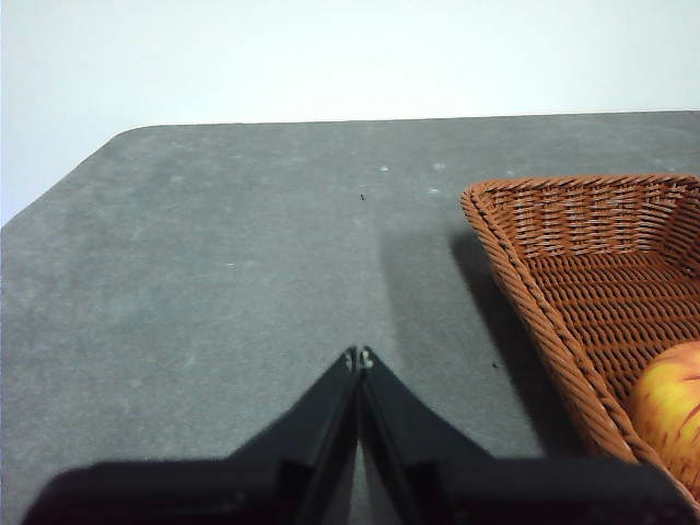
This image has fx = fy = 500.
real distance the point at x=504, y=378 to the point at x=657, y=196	211 mm
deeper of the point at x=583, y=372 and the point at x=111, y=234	The point at x=111, y=234
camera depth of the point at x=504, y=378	292 mm
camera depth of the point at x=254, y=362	305 mm
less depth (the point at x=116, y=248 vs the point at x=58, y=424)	The point at x=58, y=424
